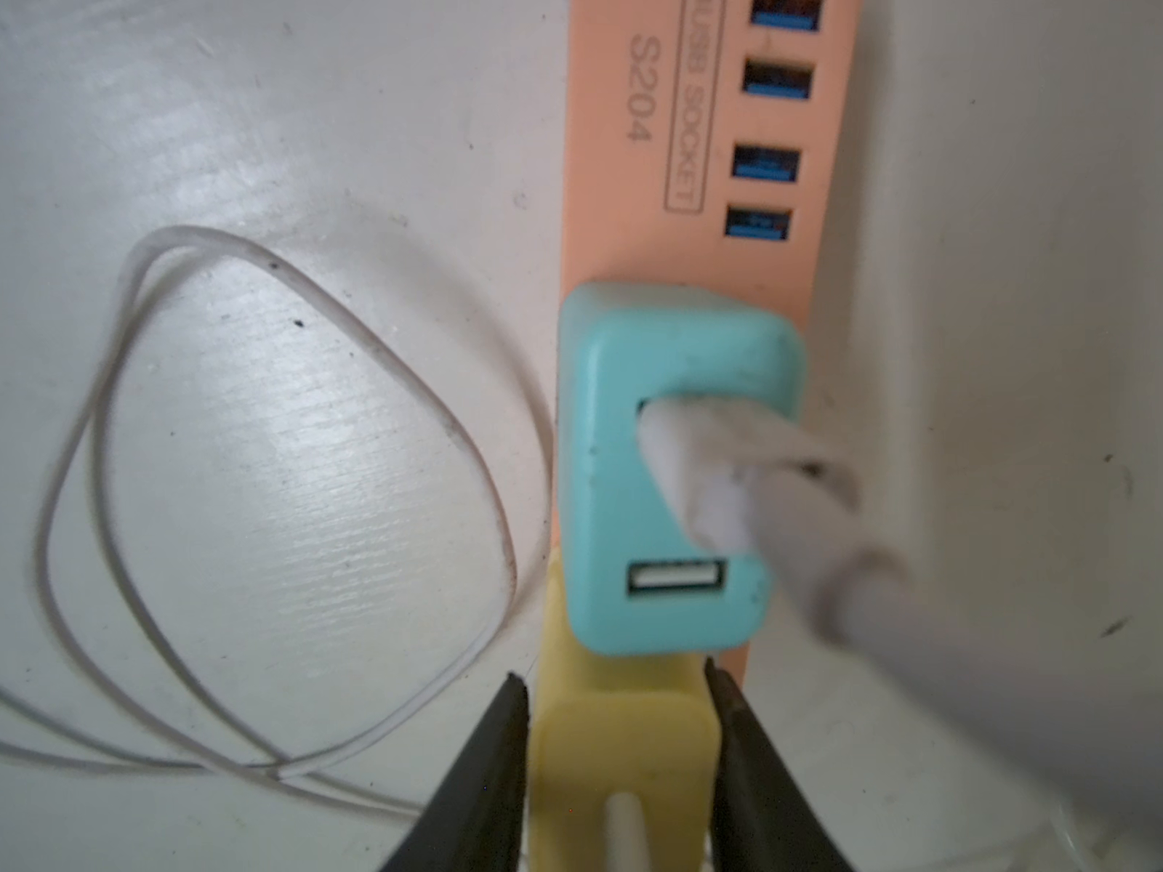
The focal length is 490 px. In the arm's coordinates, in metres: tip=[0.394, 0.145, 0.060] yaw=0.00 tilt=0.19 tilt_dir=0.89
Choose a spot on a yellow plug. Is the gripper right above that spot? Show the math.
Yellow plug: pixel (624, 747)
Spot straight below the gripper: (611, 705)
Gap right in the image: about -0.001 m
Gap up in the image: about 0.014 m, ignoring height (the point only appears below the landing spot because of the viewpoint)
Image right, in the arm's axes = (cos(yaw), sin(yaw)) = (cos(0.00), sin(0.00)) = (1.000, 0.000)
Image up, in the arm's axes = (-sin(yaw), cos(yaw)) = (0.000, 1.000)
Move = gap right * image right + gap up * image up = -0.001 * (1.000, 0.000) + 0.014 * (0.000, 1.000) = (-0.001, 0.014) m
New position = tip + move = (0.394, 0.145) + (-0.001, 0.014) = (0.393, 0.159) m
Length of the move = sqrt((-0.001)^2 + 0.014^2) = 0.014 m
Lined up (within 0.02 m)? 0.014 < 0.02, so yes
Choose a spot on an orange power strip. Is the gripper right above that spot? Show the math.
Orange power strip: pixel (612, 226)
Spot straight below the gripper: (611, 705)
Gap right in the image: about 0.002 m
Gap up in the image: about 0.083 m
Image right, in the arm's axes = (cos(yaw), sin(yaw)) = (cos(0.00), sin(0.00)) = (1.000, 0.000)
Image up, in the arm's axes = (-sin(yaw), cos(yaw)) = (0.000, 1.000)
Move = gap right * image right + gap up * image up = 0.002 * (1.000, 0.000) + 0.083 * (0.000, 1.000) = (0.002, 0.083) m
New position = tip + move = (0.394, 0.145) + (0.002, 0.083) = (0.396, 0.228) m
Length of the move = sqrt(0.002^2 + 0.083^2) = 0.083 m
Lined up (within 0.02 m)? 0.083 >= 0.02, so no
